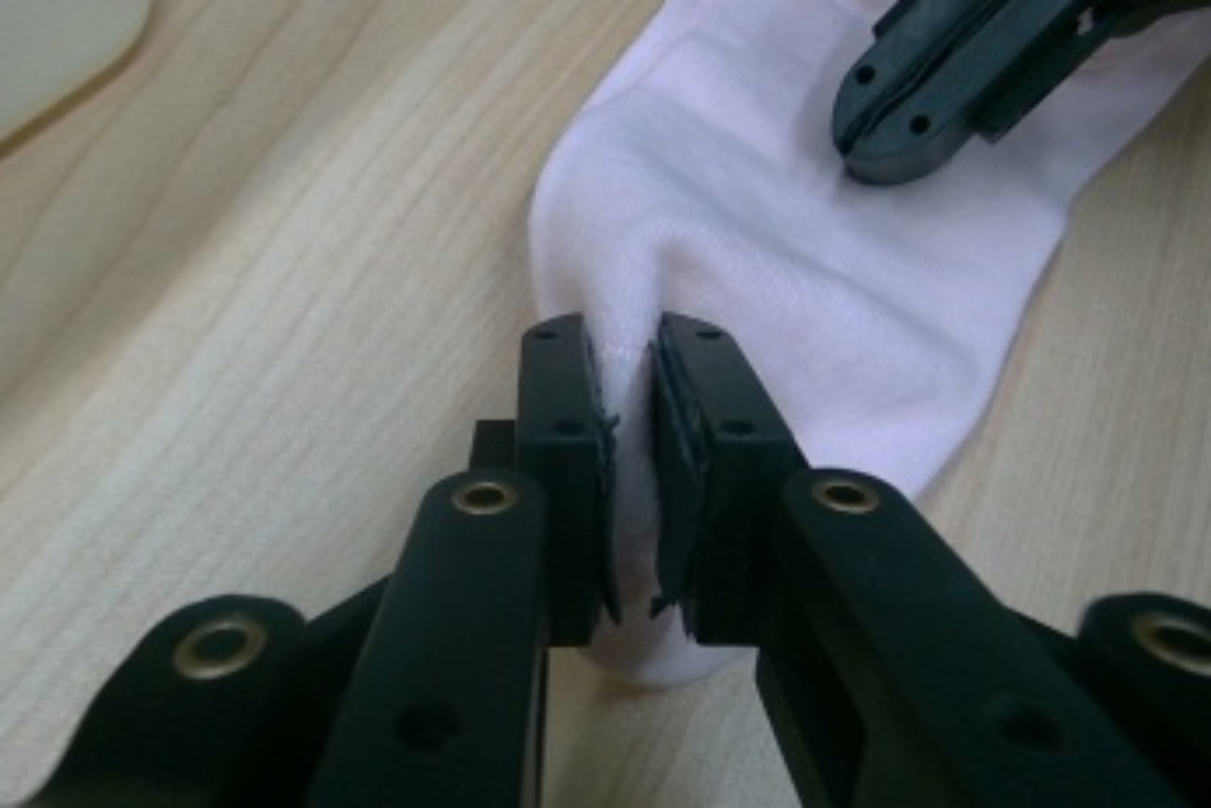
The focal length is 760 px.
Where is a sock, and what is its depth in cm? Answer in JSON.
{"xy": [705, 215], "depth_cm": 10.8}
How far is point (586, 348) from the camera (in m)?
0.097
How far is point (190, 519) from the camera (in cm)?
10.8
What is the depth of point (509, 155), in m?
0.144
